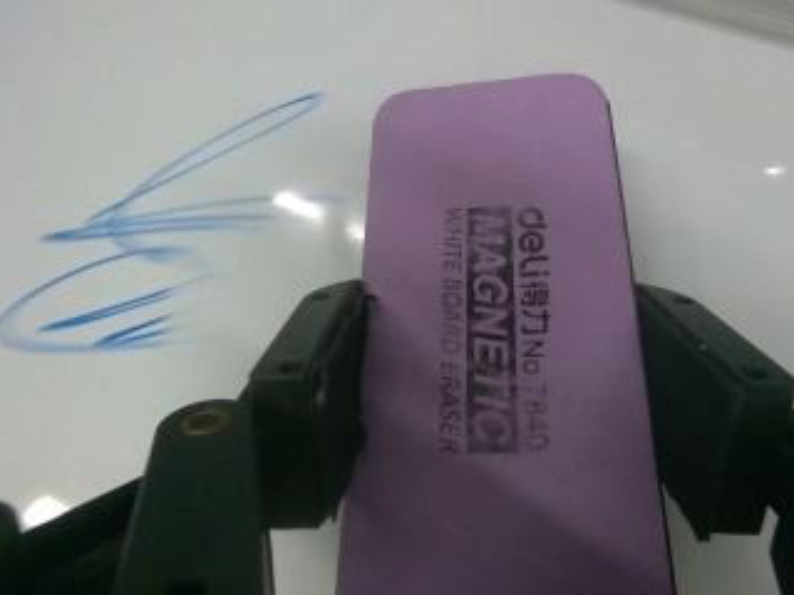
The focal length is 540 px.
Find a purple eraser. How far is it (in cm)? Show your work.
Position in the image: (502, 504)
Endpoints: (370, 334), (636, 334)
Span in pixels = 636 - 370 = 266 px
Physical span ≈ 4.1 cm
Distance = focal length * physical span / span in pixels = 540 * 4.1 / 266 = 8.3 cm
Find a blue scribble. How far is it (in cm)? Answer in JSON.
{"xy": [117, 226], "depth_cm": 14.6}
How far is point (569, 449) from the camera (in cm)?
7.7
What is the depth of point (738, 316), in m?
0.125
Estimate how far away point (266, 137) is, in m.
0.154
